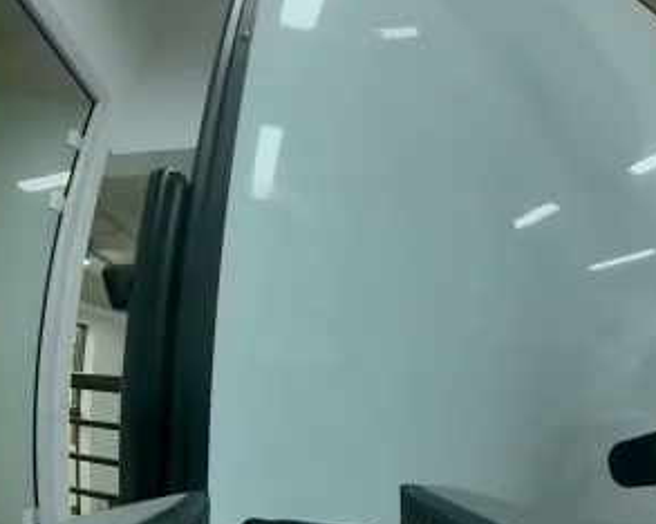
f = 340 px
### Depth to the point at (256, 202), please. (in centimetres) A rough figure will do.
17 cm

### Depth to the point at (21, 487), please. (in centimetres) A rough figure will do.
84 cm

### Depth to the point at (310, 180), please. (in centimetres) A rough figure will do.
18 cm

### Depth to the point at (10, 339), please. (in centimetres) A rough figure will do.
95 cm

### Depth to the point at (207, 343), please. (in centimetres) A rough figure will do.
15 cm

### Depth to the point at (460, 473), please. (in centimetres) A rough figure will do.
15 cm

